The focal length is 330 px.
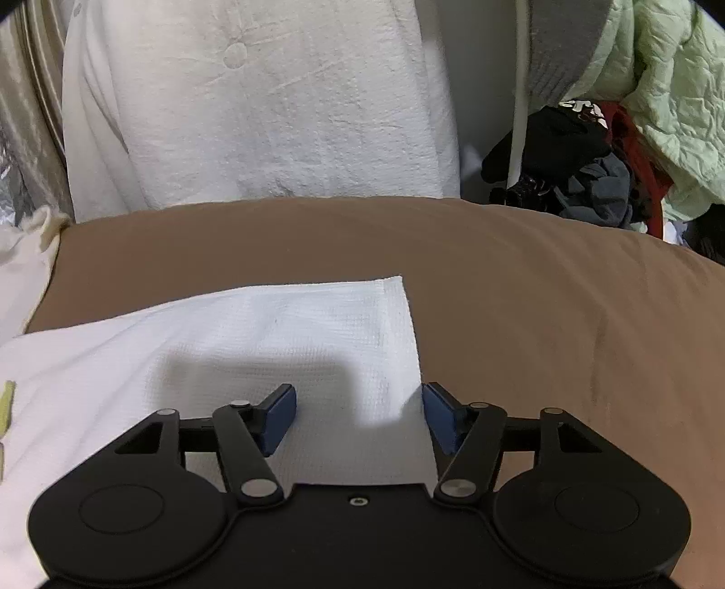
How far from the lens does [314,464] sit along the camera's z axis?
0.13 m

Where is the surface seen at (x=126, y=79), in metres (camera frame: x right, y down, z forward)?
(-0.335, -0.342, 0.316)

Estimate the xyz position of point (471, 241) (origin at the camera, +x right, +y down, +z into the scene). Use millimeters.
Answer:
(80, -50, 221)

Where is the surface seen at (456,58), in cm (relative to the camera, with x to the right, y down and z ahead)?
(16.0, -40.6, 40.9)

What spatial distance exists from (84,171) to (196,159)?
1.168ft

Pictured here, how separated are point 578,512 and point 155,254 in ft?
1.11

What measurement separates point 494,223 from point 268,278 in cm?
16.9

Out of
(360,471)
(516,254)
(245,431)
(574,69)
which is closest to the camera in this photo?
(245,431)

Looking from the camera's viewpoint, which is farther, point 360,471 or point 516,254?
point 516,254

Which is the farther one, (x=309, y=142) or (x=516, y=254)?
(x=309, y=142)

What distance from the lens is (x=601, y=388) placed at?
0.13 metres

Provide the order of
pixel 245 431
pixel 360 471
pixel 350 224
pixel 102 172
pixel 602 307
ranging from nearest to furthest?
pixel 245 431
pixel 360 471
pixel 602 307
pixel 350 224
pixel 102 172

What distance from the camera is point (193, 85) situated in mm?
348

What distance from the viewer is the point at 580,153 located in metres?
0.45

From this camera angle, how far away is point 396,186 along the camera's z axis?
41.6 centimetres

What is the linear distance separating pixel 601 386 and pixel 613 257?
0.12 metres

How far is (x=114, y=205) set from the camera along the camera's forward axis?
530mm

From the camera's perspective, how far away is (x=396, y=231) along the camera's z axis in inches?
9.53

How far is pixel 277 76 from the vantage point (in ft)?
1.14

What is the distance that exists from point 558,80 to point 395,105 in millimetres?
283

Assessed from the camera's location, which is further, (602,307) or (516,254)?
(516,254)

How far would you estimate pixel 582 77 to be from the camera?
1.192 ft

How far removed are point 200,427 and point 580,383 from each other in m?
0.16
